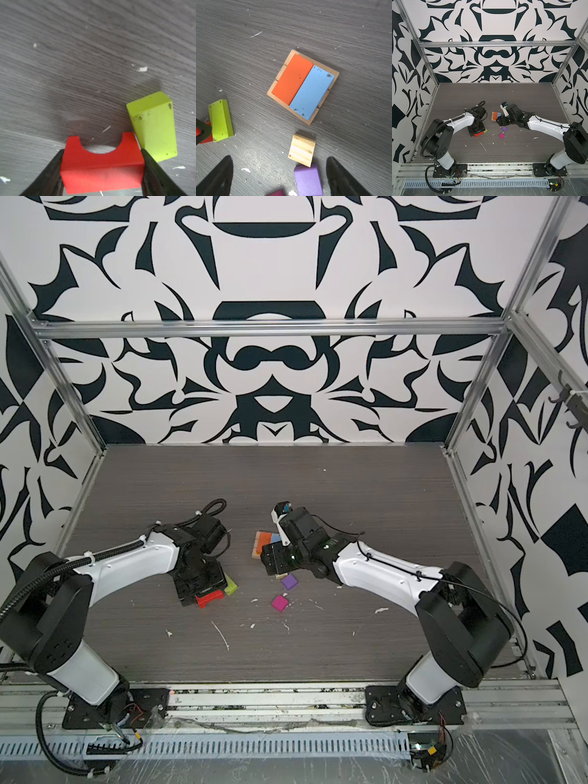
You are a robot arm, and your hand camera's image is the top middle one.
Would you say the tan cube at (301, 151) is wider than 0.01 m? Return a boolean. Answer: true
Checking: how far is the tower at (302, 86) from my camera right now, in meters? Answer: approximately 0.159 m
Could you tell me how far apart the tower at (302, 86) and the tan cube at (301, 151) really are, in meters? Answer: approximately 0.077 m
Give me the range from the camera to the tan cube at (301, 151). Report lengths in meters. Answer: approximately 0.161 m
